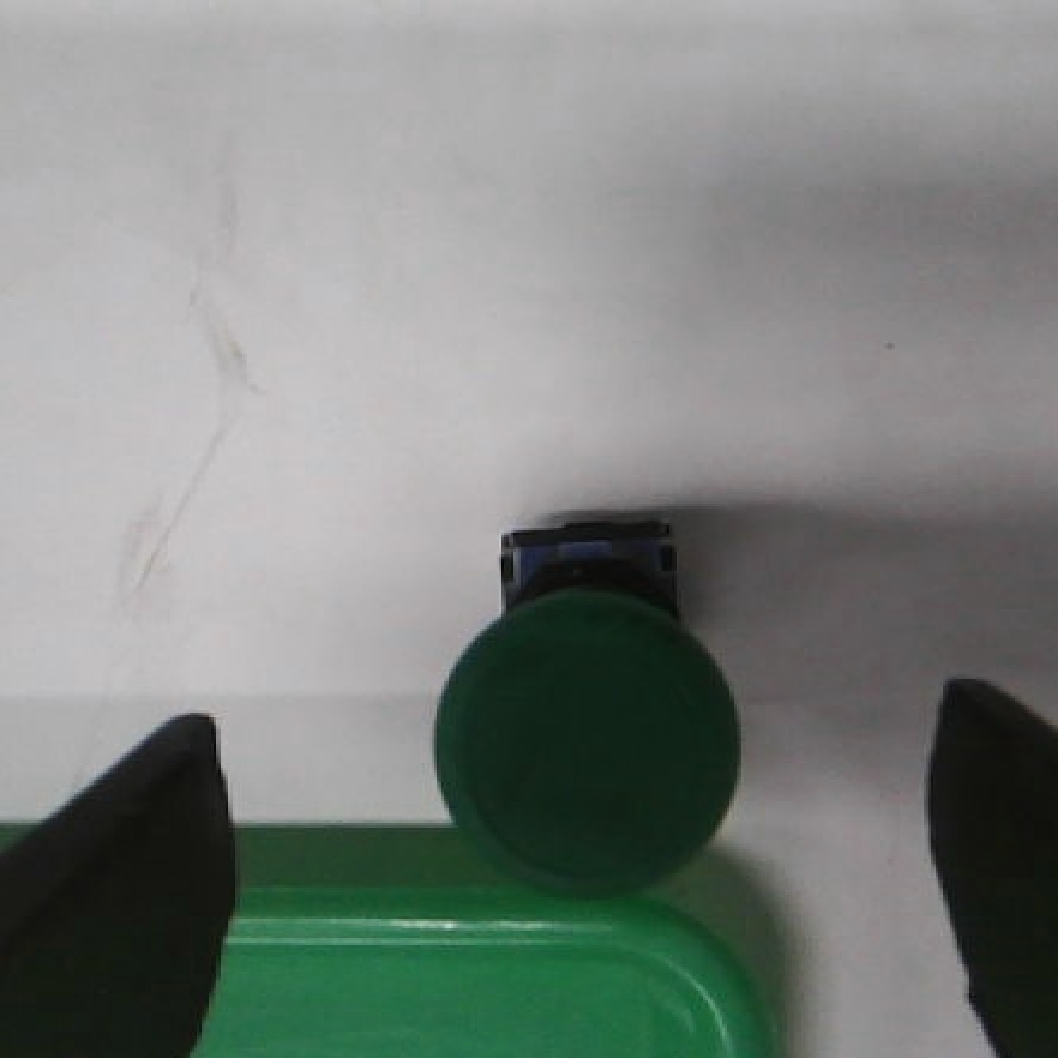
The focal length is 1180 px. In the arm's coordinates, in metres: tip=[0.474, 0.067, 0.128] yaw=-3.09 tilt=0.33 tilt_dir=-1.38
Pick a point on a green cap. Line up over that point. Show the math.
Green cap: at (588, 737)
Spot straight below the gripper: (605, 714)
Error right in the image ≈ -0.002 m
Error up in the image ≈ -0.003 m
Image right, in the arm's axes = (cos(yaw), sin(yaw)) = (cos(-3.09), sin(-3.09)) = (-0.999, -0.052)
Image up, in the arm's axes = (-sin(yaw), cos(yaw)) = (0.052, -0.999)
Move = error right × image right + error up × image up = -0.002 × (-0.999, -0.052) + (-0.003) × (0.052, -0.999) = (0.002, 0.003) m
New position = tip + move = (0.474, 0.067) + (0.002, 0.003) = (0.476, 0.070) m
Length of the move = √(0.002² + 0.003²) = 0.004 m
Lined up before the move (within 0.02 m)? 0.004 < 0.02, so yes
